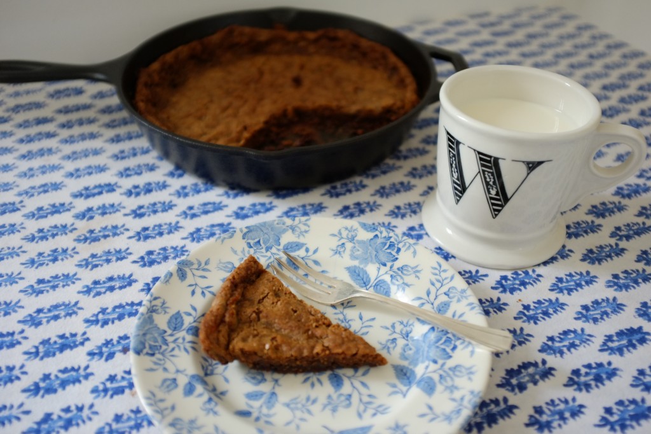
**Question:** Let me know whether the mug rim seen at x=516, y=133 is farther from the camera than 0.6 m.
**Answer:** no

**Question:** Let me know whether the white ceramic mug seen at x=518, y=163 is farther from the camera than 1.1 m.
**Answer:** no

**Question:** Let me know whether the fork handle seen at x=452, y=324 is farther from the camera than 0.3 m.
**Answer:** yes

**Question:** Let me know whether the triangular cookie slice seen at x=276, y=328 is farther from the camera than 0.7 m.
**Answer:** no

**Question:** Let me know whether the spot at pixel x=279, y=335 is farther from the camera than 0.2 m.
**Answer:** yes

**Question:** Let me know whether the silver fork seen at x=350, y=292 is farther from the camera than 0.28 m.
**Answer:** yes

